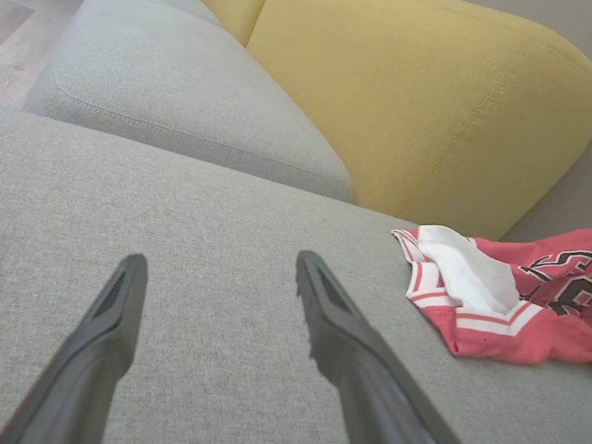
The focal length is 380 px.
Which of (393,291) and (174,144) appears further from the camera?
(174,144)

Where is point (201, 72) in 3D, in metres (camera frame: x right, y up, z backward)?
(-0.174, 0.280, -0.695)

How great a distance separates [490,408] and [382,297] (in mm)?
101

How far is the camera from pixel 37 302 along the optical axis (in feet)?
0.537

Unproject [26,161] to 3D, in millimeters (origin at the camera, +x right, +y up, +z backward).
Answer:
(-194, 45, -245)

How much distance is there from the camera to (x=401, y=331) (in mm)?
298

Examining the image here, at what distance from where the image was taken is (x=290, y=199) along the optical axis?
415 millimetres

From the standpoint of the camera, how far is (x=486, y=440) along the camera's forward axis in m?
0.253

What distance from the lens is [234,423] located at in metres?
0.173

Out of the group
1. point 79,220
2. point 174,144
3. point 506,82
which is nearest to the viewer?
point 79,220

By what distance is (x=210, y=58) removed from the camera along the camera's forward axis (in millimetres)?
828

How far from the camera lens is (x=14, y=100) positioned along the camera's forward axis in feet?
3.200

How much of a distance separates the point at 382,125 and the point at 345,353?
2.457 feet

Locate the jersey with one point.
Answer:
(537, 301)

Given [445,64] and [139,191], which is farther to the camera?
[445,64]

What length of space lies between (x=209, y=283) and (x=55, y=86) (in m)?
0.429

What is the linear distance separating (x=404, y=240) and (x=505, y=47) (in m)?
0.409

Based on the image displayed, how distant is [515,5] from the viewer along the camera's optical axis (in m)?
0.999
